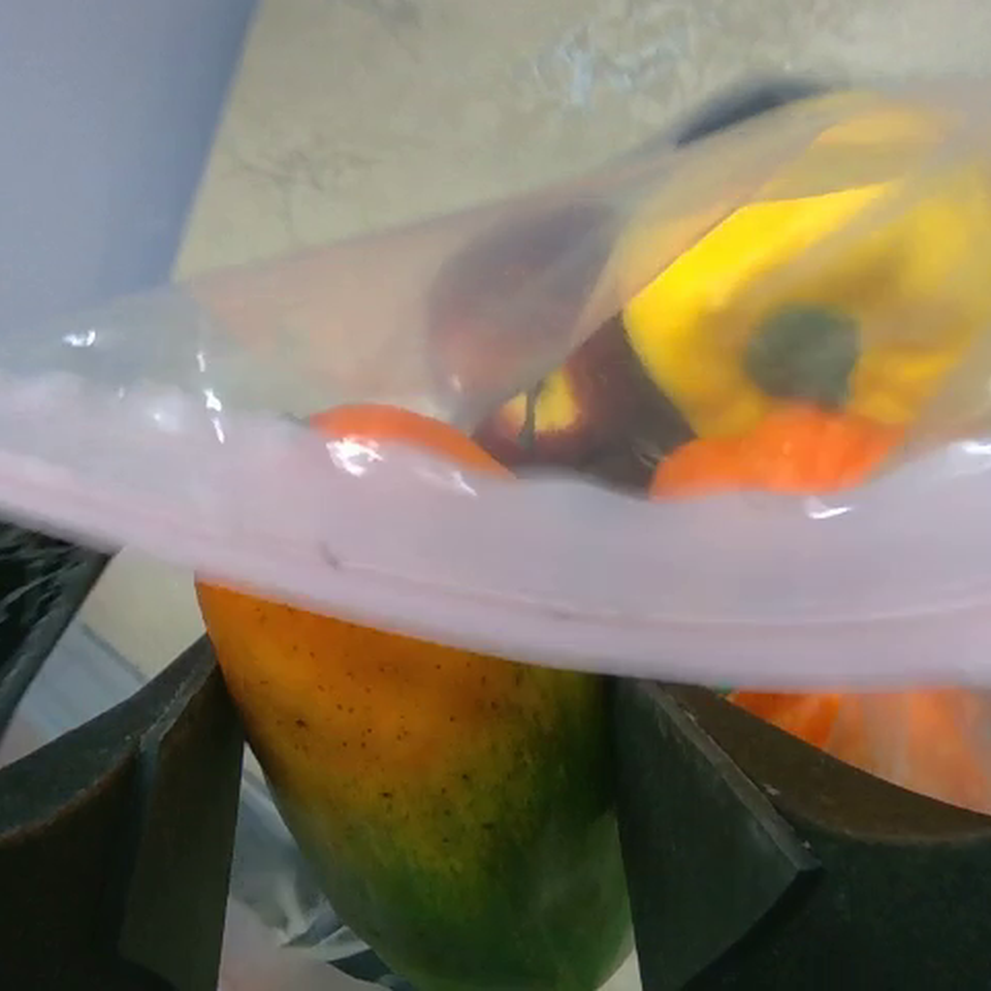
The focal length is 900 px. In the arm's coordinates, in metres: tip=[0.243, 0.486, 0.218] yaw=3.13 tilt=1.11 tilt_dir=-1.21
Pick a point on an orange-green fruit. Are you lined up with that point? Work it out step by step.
Orange-green fruit: pixel (428, 744)
Where the gripper would land if lowered vertically: (777, 666)
Offset right in the picture ≈ 0.021 m (as if seen from straight overhead; perspective puts the point's pixel left of the landing spot)
Offset up in the picture ≈ -0.010 m
Picture right, in the arm's axes = (cos(yaw), sin(yaw)) = (cos(3.13), sin(3.13)) = (-1.000, 0.012)
Picture up, in the arm's axes = (-sin(yaw), cos(yaw)) = (-0.012, -1.000)
Move = offset right × picture right + offset up × picture up = 0.021 × (-1.000, 0.012) + (-0.010) × (-0.012, -1.000) = (-0.021, 0.010) m
Target = tip + move = (0.243, 0.486) + (-0.021, 0.010) = (0.222, 0.496) m
Length of the move = √((-0.021)² + 0.010²) = 0.023 m
Lined up (within 0.02 m)? 0.023 ≥ 0.02, so no
